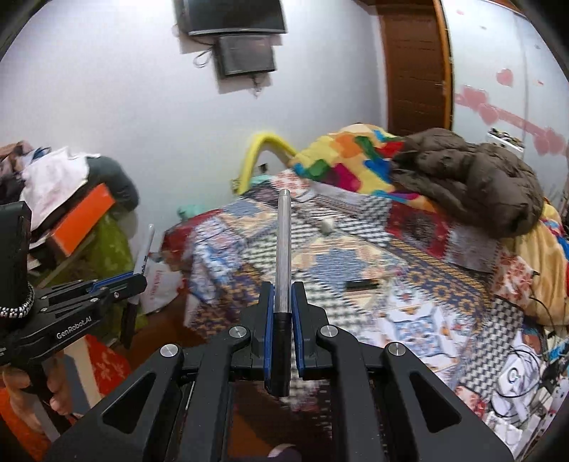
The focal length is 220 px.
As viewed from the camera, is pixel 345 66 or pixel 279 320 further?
pixel 345 66

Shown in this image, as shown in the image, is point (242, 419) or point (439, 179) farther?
point (242, 419)

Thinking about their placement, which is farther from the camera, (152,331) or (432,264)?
(152,331)

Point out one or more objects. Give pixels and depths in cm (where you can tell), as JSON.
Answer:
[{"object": "small crumpled white paper ball", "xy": [327, 226], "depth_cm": 55.9}, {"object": "silver pen", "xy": [283, 242]}]

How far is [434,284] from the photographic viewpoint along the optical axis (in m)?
0.378

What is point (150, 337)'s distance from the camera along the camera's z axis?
858 millimetres

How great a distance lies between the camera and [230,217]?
0.629 meters

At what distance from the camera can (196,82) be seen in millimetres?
942

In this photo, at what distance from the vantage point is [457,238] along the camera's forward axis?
441mm

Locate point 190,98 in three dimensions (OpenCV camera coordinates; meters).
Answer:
(-0.485, -0.755, 0.970)

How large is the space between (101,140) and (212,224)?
83.2cm

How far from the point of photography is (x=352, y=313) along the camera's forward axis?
37.5 centimetres

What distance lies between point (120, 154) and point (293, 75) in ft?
4.251

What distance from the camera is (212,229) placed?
0.582 m

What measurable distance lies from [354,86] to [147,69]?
77.96 inches

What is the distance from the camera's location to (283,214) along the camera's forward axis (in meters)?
0.151

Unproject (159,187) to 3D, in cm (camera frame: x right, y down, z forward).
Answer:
(-66.7, -26.8, 108.9)

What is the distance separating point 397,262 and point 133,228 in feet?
4.164
